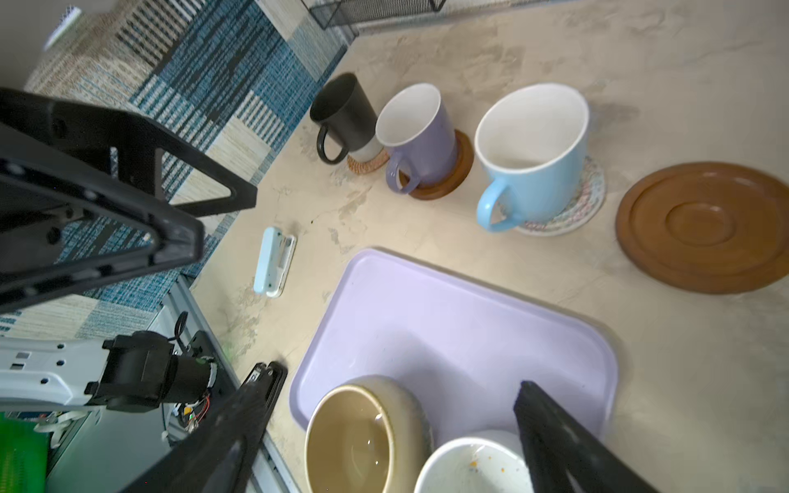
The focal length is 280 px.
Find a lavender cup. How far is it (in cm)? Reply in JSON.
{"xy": [425, 132], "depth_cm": 31.1}
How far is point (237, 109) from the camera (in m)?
0.643
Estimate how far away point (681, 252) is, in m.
0.227
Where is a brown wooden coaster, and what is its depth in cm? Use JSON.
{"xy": [702, 218], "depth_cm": 23.0}
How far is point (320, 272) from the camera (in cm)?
43.7
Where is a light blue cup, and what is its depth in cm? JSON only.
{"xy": [532, 130], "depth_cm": 27.3}
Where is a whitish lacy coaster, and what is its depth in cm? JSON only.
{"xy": [584, 204], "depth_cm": 27.8}
